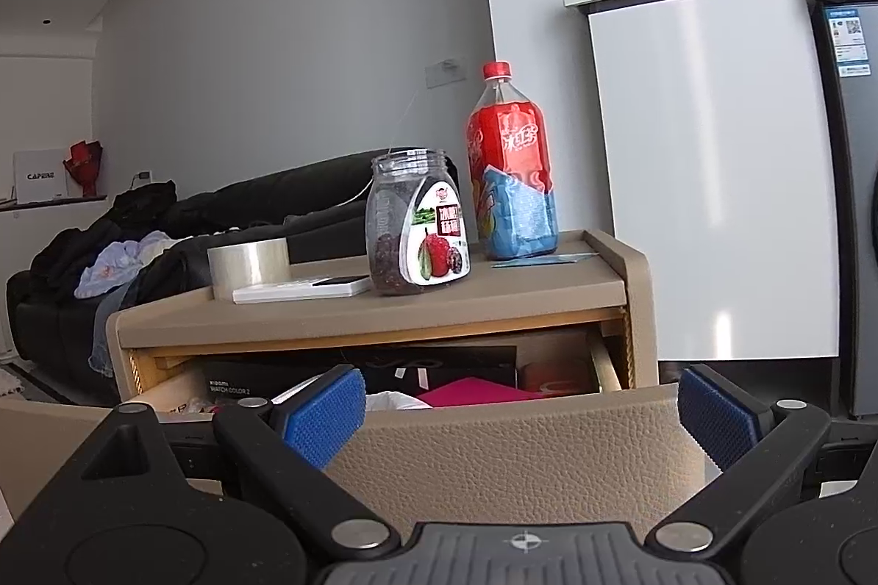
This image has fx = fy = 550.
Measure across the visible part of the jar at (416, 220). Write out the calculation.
Actual size ~ 7.9 cm
Opposite edges: (364, 230), (462, 213)
Size in the image = sqrt((462 - 364)**2 + (230 - 213)**2) = 99 px
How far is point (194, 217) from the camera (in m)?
2.209
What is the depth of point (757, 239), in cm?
100.0
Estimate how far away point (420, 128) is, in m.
1.985
